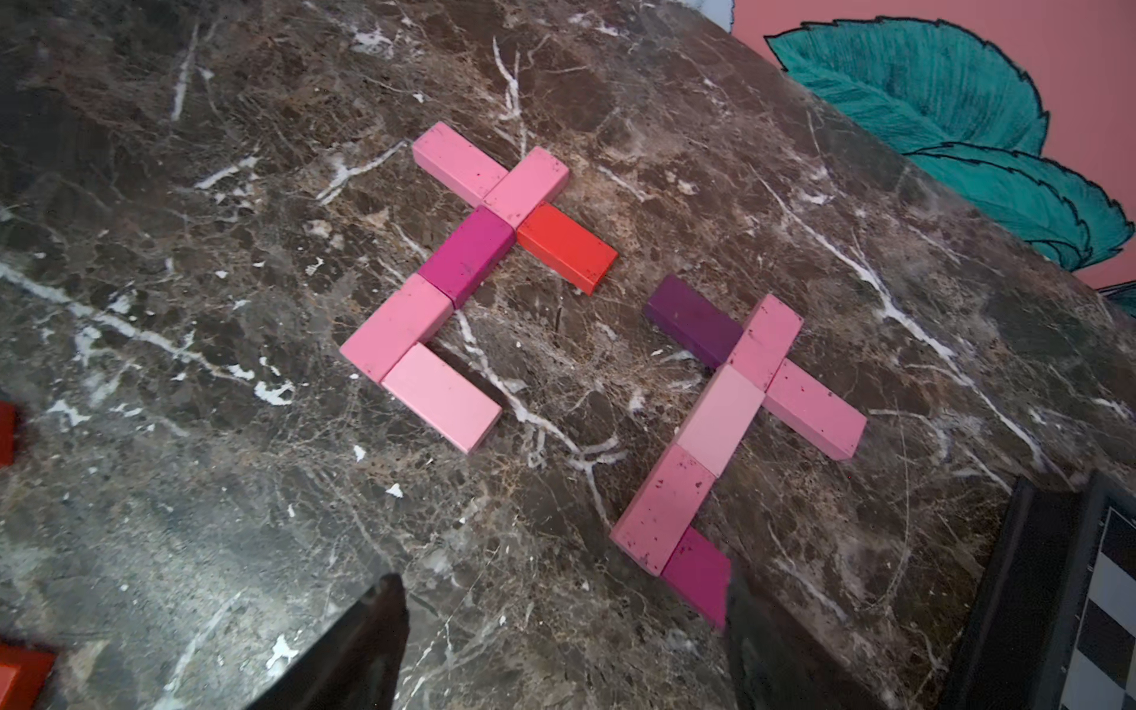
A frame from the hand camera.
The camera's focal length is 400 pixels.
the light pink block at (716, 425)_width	3 cm
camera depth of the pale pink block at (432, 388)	22 cm
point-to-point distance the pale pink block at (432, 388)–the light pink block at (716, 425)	16 cm
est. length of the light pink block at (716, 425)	6 cm
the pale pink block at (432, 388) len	6 cm
